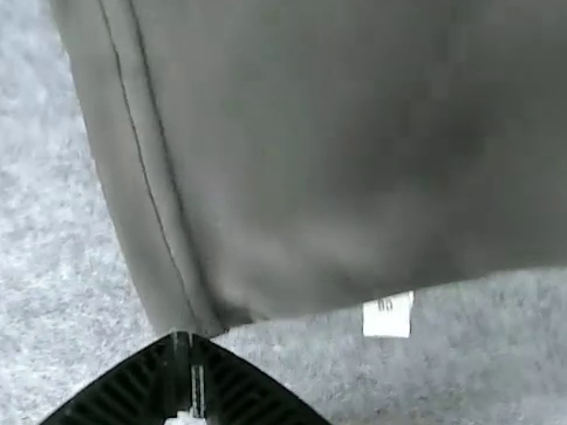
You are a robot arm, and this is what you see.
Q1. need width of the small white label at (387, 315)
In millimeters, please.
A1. Somewhere near 17 mm.

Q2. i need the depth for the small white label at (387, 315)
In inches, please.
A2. 7.4 in from the camera.

